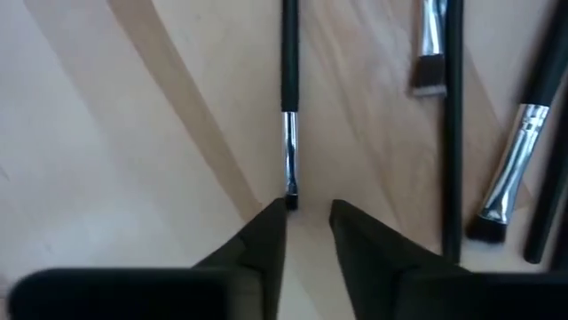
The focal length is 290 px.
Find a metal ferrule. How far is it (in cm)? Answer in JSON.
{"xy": [531, 116], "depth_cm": 9.1}
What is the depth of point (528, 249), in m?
0.10
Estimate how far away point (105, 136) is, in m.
0.10
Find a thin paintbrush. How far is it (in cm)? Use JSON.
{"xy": [290, 36], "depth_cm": 9.1}
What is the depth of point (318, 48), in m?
0.09
